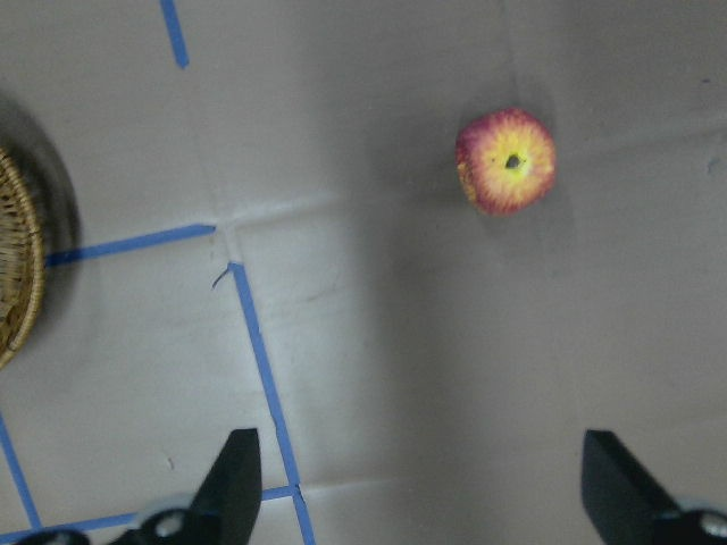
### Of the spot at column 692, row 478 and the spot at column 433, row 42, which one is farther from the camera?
the spot at column 692, row 478

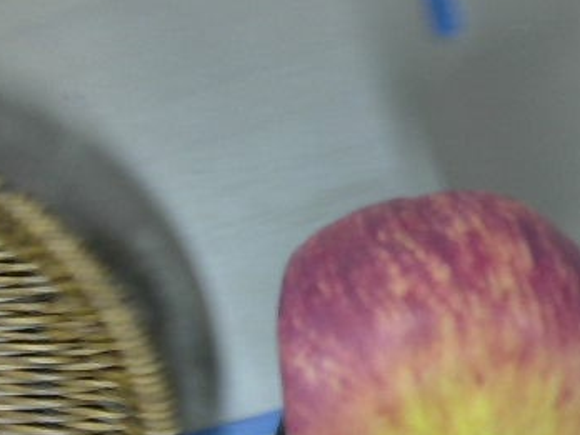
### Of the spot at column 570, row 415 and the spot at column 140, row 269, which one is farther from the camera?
the spot at column 140, row 269

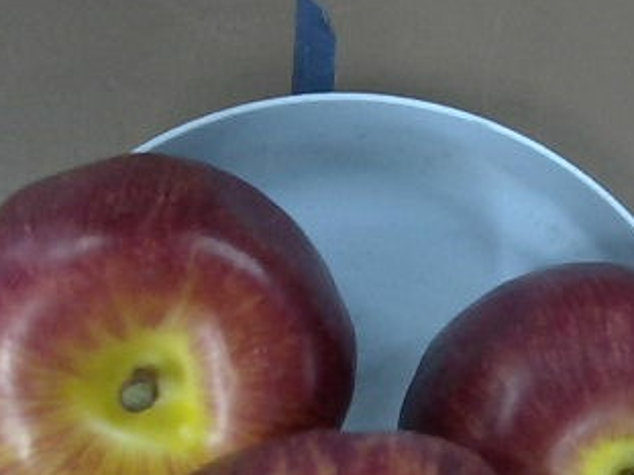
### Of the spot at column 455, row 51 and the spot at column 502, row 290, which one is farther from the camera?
the spot at column 455, row 51

